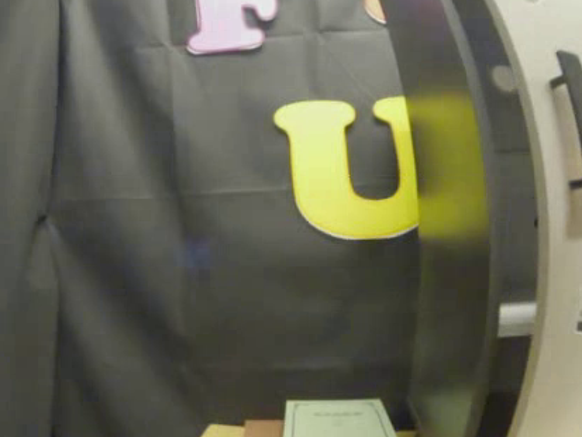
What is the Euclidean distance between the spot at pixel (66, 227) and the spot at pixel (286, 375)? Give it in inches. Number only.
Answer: 25.0
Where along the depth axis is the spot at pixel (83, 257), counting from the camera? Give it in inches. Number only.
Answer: 37.4
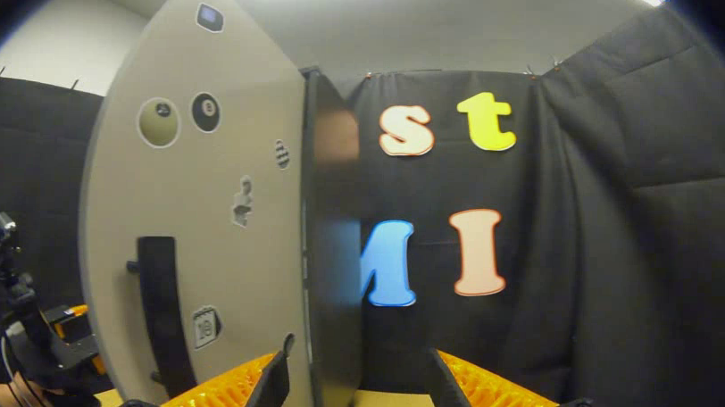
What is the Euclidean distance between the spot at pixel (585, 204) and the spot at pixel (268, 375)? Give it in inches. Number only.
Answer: 36.7
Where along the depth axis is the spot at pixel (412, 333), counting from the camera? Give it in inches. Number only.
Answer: 31.6
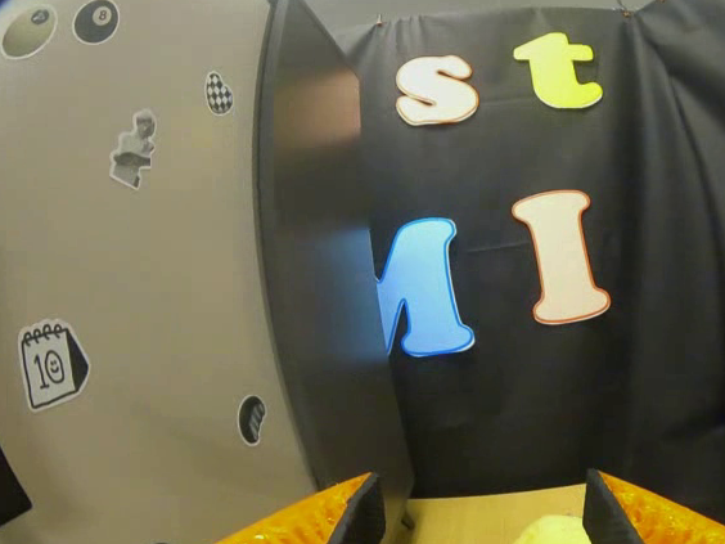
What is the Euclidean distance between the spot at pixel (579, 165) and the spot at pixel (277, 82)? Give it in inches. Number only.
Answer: 26.2
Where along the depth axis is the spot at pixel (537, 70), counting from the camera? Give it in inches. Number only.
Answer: 33.0
